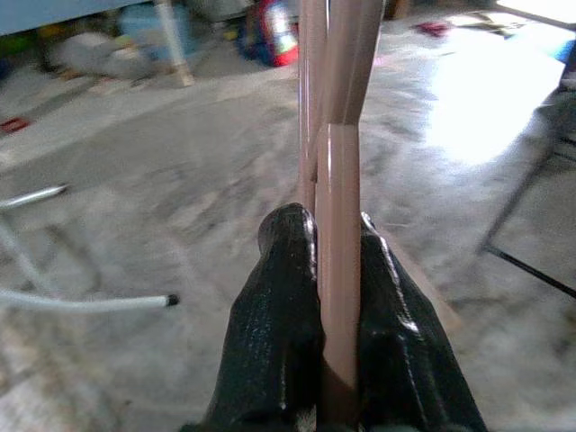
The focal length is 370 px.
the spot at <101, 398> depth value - 29.3 in.
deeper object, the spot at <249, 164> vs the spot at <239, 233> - The spot at <249, 164>.
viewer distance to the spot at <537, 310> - 36.4 in.
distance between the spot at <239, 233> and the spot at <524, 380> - 30.1 in.
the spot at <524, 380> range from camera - 32.2 in.
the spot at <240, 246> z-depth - 39.1 in.
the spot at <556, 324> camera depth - 35.6 in.
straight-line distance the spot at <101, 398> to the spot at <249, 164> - 30.3 in.
